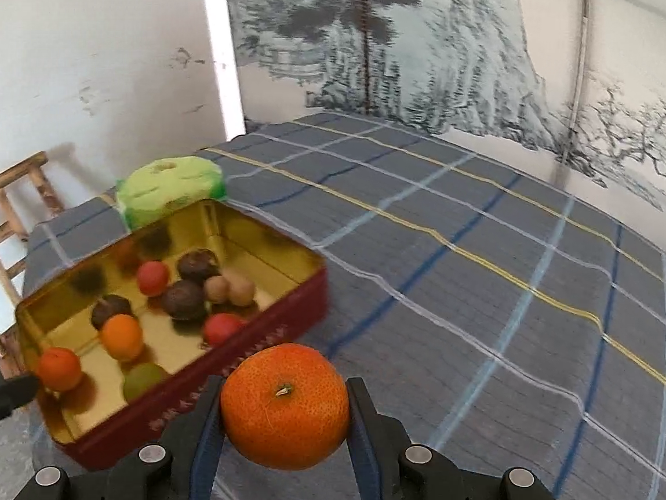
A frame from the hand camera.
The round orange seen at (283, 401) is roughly four centimetres across.
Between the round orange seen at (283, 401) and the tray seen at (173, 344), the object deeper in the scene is the tray.
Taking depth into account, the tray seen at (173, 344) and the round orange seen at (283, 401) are twenty-one centimetres apart.
